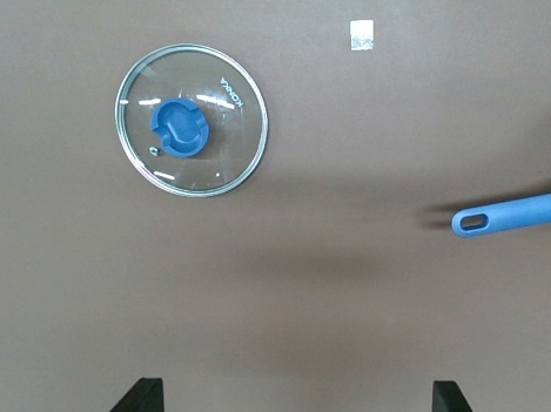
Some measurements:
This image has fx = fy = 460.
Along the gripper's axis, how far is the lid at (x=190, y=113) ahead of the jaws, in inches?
approx. 12.6 in
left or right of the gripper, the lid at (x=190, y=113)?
left
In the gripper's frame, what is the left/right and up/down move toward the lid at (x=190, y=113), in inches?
left 5.2 in, up 5.6 in
